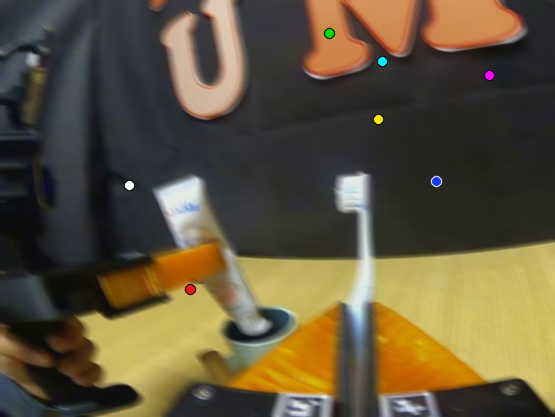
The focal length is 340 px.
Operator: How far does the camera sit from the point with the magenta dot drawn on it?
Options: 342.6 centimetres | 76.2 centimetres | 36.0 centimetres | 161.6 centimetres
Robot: 36.0 centimetres
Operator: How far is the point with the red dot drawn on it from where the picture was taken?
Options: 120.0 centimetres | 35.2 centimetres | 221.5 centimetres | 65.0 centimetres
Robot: 65.0 centimetres
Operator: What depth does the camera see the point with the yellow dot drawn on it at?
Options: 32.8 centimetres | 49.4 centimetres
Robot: 49.4 centimetres
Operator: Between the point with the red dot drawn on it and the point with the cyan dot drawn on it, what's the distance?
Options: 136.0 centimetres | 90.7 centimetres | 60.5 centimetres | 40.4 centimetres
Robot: 60.5 centimetres
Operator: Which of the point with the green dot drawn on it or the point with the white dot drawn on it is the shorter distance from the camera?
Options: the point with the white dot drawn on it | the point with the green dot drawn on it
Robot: the point with the green dot drawn on it
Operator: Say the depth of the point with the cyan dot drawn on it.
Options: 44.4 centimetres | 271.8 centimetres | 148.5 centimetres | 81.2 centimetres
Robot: 44.4 centimetres
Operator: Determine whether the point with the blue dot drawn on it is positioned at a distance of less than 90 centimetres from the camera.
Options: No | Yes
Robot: Yes
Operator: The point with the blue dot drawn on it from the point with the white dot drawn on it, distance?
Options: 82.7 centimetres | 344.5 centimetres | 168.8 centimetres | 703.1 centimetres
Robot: 82.7 centimetres
